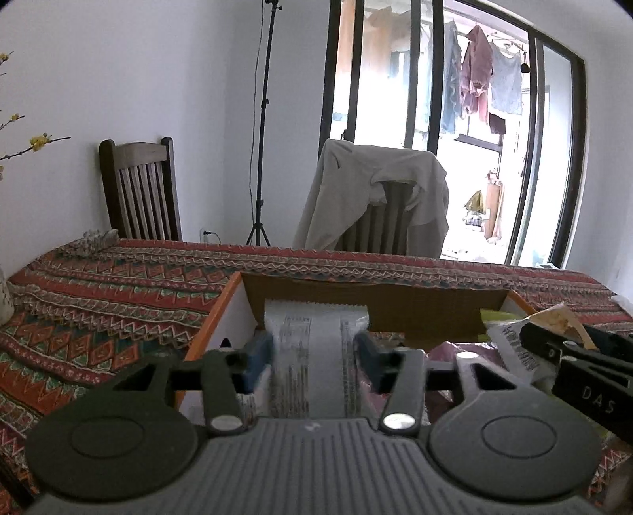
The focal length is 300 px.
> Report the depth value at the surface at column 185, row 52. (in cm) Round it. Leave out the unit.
90
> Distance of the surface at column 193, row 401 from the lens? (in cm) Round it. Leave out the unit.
16
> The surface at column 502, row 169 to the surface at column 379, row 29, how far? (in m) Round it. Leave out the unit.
2.58
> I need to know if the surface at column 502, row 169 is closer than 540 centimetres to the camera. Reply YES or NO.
YES
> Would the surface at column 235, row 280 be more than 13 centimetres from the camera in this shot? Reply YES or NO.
YES
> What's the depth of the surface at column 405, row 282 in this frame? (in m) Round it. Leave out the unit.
0.48
